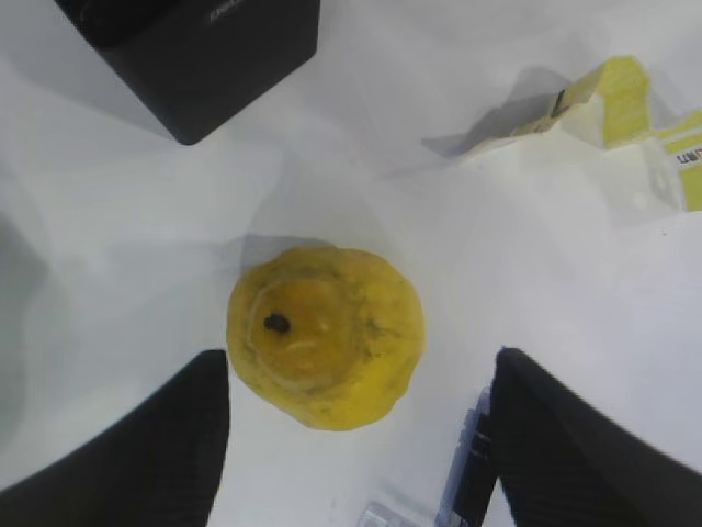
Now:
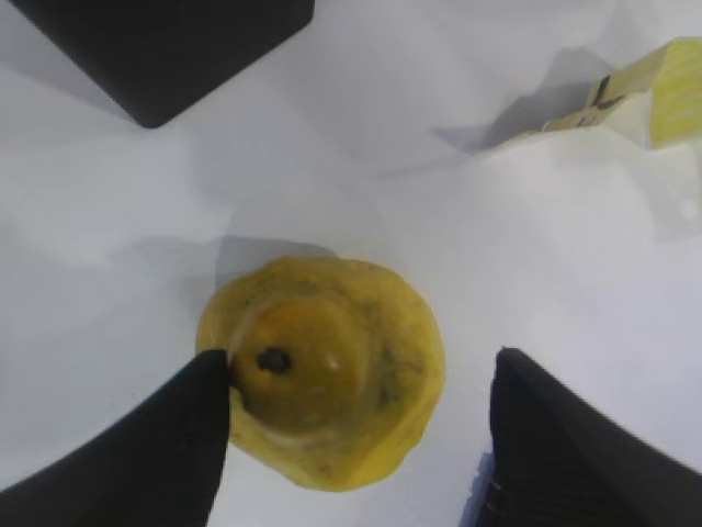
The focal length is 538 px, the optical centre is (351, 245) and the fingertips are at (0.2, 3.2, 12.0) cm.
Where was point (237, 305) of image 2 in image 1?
[256, 287]
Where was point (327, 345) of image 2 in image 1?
[319, 313]
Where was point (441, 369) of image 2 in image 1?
[421, 335]
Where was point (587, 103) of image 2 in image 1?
[548, 112]
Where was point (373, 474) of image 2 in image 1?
[366, 417]
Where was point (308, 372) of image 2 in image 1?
[303, 333]
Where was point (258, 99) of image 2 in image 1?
[274, 118]
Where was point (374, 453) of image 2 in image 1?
[365, 400]
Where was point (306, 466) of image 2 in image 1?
[311, 408]
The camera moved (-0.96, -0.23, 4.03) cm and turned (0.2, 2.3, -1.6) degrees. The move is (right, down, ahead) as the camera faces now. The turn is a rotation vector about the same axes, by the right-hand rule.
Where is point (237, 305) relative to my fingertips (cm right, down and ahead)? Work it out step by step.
In image 1: (256, 287)
Lens distortion: small
With the camera's turn undone = (256, 287) rotated by (-0.2, -2.3, 1.6) degrees = (232, 286)
Shift in y = 286 - 305 = -19 px
Pixels from centre = 286 - 245 = 41 px
Depth = (focal length * move down - pixels from centre * move ahead) / shift = (538 * (-0.23) - 41 * 4.03) / (-19) = (-123.74 - 165.23) / (-19) = -288.97 / (-19) = 15.2 cm
Right of the camera = (x - centre x) * depth / focal length = (237 - 351) * 15.2 / 538 = -3.2 cm
Down from the camera = (y - centre y) * depth / focal length = (305 - 245) * 15.2 / 538 = 1.7 cm
From the fingertips = (right, down, depth) - fingertips = (-3.2, 1.7, 15.2) - (0.2, 3.2, 12.0) = (-3.4, -1.5, 3.2) cm
Between the fingers? no
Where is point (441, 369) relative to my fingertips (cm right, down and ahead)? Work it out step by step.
In image 1: (421, 335)
Lens distortion: small
With the camera's turn undone = (421, 335) rotated by (-0.2, -2.3, 1.6) degrees = (397, 338)
Shift in x = 397 - 441 = -44 px
Pixels from centre = 397 - 351 = 46 px
Depth = (focal length * move right - pixels from centre * move ahead) / shift = (538 * (-0.96) - 46 * 4.03) / (-44) = (-516.48 - 185.38) / (-44) = -701.86 / (-44) = 16.0 cm
Right of the camera = (x - centre x) * depth / focal length = (441 - 351) * 16.0 / 538 = 2.7 cm
Down from the camera = (y - centre y) * depth / focal length = (369 - 245) * 16.0 / 538 = 3.7 cm
From the fingertips = (right, down, depth) - fingertips = (2.7, 3.7, 16.0) - (0.2, 3.2, 12.0) = (2.5, 0.5, 4.0) cm
Between the fingers? no
